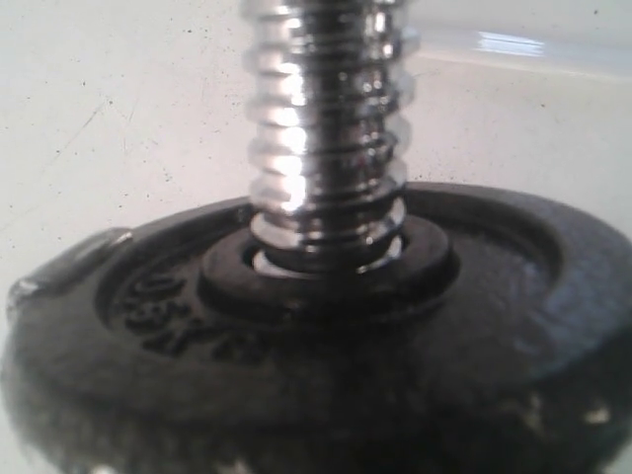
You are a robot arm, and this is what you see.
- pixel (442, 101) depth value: 22.6 centimeters
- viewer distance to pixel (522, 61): 22.5 centimeters
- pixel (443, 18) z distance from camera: 23.5 centimeters
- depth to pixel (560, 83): 22.1 centimeters
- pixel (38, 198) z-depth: 24.7 centimeters
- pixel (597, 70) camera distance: 21.9 centimeters
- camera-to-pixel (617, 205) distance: 20.7 centimeters
